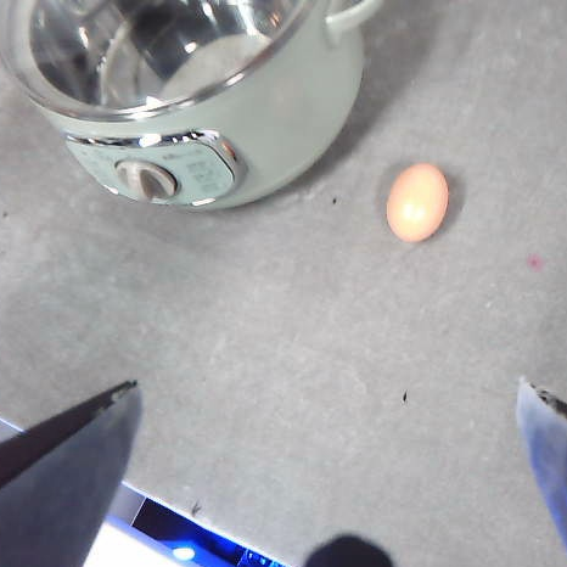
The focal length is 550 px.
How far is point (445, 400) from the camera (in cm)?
37.3
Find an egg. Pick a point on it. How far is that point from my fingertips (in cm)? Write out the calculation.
Where the fingertips would meet: pixel (341, 396), depth ≈ 13.4 cm
Egg: pixel (417, 202), depth ≈ 38.4 cm
Ahead = object depth - fingertip depth = 38.4 - 13.4 = 25.0 cm
Right of the fingertips ≈ 5.3 cm
Down from the fingertips ≈ -8.8 cm
Distance = √(ahead² + right² + down²) = √(25.0² + 5.3² + (-8.8)²) = 27.0 cm
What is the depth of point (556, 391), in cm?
36.2
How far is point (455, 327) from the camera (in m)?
0.387
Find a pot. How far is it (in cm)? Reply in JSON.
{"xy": [187, 110], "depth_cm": 32.7}
